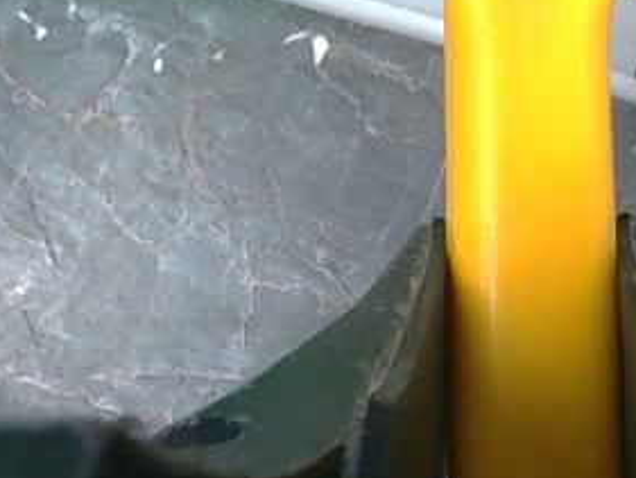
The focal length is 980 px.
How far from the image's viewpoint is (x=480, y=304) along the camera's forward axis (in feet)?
0.409

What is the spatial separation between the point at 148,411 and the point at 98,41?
3.81 inches

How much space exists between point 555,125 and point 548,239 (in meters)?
0.015

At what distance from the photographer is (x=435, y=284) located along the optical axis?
120 mm

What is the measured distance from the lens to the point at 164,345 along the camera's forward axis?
0.880ft

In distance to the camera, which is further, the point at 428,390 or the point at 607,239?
the point at 607,239

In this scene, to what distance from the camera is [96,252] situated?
0.890 ft

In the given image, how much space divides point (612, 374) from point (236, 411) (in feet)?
0.184

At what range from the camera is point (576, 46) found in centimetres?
12.6

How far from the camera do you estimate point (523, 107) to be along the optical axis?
126mm

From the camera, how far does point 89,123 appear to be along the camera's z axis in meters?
0.274

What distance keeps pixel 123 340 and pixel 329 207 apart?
0.061m

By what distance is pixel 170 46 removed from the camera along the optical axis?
0.274m

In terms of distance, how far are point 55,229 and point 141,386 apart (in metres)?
0.046

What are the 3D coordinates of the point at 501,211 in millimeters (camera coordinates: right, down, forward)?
(24, -3, 125)

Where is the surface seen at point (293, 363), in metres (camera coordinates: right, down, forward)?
(-0.002, 0.012, 0.098)

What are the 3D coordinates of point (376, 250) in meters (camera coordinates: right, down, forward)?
(0.017, 0.003, 0.266)

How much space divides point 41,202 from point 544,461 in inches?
7.24

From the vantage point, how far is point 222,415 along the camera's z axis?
0.280 feet
